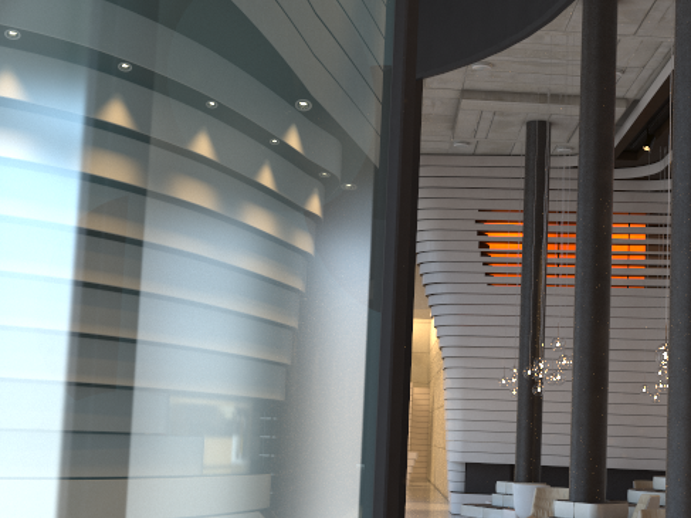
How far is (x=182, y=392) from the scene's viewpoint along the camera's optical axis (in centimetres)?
155

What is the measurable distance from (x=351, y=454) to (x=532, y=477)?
16413 mm

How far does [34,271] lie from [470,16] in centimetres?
259

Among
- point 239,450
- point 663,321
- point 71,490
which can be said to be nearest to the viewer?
point 71,490

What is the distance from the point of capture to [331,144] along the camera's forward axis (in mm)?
1715

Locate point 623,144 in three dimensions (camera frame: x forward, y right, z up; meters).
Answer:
(19.24, 4.32, 1.79)

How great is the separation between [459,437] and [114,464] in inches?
793

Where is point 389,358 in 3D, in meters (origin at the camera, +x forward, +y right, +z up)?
(1.73, 0.06, -0.14)

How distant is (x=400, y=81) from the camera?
5.84 ft

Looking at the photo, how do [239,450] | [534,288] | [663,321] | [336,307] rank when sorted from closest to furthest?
[239,450] → [336,307] → [534,288] → [663,321]

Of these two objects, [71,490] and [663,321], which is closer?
[71,490]

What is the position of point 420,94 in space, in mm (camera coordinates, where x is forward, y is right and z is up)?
(4110, 248, 537)

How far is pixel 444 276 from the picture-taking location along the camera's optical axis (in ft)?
70.5

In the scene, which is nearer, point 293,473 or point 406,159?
point 293,473

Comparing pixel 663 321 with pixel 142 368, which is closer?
pixel 142 368

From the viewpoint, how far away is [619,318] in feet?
67.7

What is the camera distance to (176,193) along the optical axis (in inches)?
62.1

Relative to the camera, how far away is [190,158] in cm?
159

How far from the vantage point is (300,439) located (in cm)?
164

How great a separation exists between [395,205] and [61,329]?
50 cm

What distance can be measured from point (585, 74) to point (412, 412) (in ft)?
79.5

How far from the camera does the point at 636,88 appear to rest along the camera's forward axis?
16915 mm

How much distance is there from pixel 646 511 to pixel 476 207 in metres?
11.4
